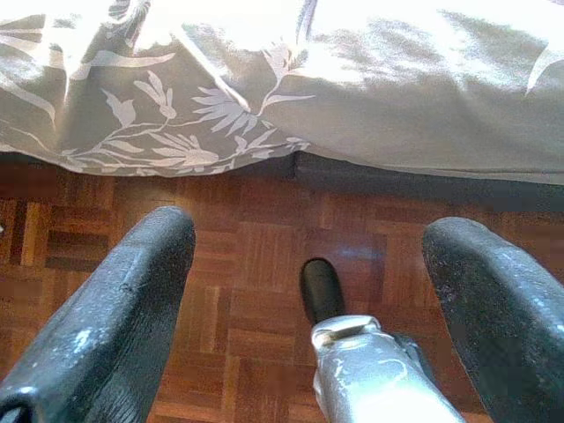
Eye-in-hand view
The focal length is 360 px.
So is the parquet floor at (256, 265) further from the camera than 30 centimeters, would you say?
Yes.
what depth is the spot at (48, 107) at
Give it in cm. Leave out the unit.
31.8
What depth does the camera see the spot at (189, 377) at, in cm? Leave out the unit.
70.9
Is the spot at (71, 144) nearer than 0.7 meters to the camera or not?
Yes.
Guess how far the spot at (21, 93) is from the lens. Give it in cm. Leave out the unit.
31.0
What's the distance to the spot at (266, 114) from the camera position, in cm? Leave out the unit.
31.5
